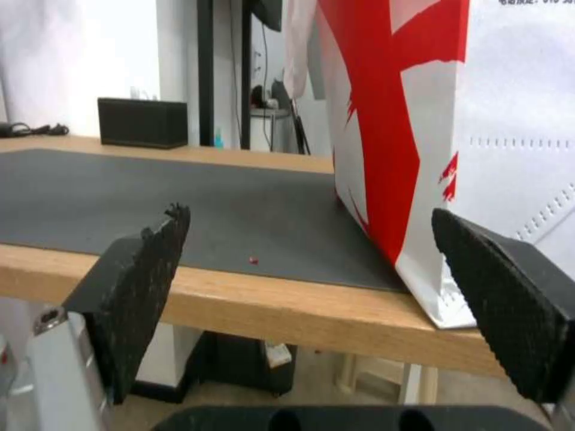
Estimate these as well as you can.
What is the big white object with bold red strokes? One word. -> Bag
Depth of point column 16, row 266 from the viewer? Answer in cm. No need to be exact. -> Roughly 27 cm.
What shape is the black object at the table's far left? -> It is a rectangular box shape, wider than it is tall.
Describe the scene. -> A gripper with two dark fingers faces a light wooden table covered with a dark grey mat. A white and red paper bag stands on the right, with a black box and a cable toward the back left. A tiny red bit lies near the front edge of the mat, and various items are visible on the floor below.
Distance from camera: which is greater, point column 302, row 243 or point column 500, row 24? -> Point column 302, row 243.
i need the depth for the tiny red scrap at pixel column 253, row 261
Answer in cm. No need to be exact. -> Roughly 29 cm.
